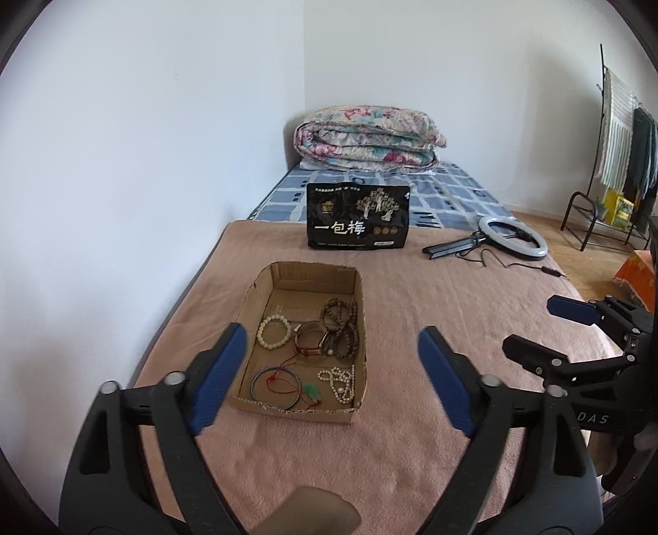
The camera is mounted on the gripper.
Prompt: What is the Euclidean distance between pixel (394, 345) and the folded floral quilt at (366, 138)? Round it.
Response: 102 centimeters

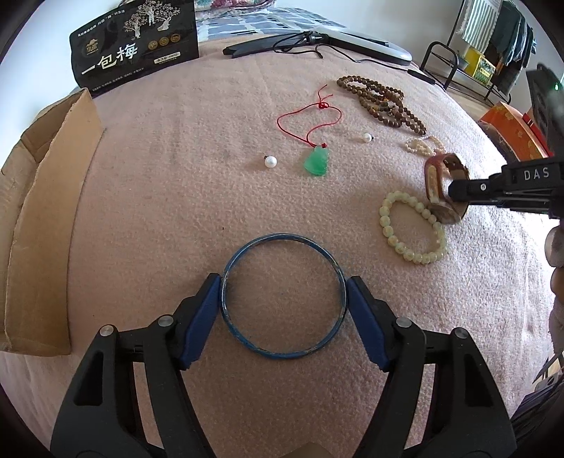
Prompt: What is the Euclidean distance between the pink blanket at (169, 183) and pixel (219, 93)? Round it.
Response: 13 centimeters

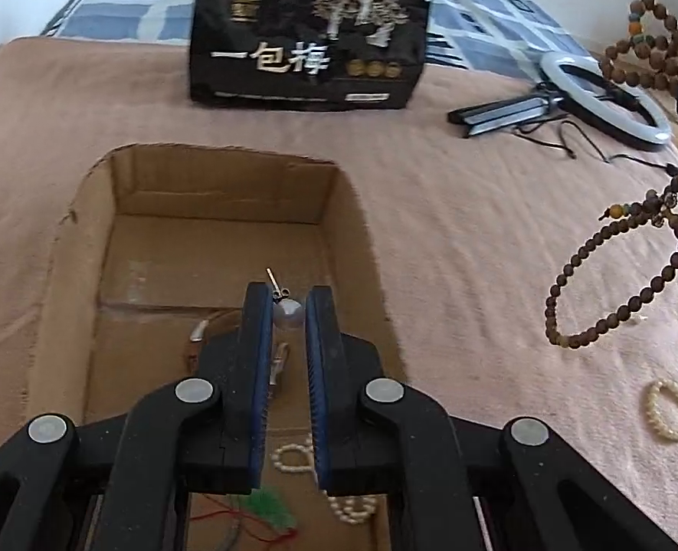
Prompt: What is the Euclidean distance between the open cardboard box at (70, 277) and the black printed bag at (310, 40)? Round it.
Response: 30 centimeters

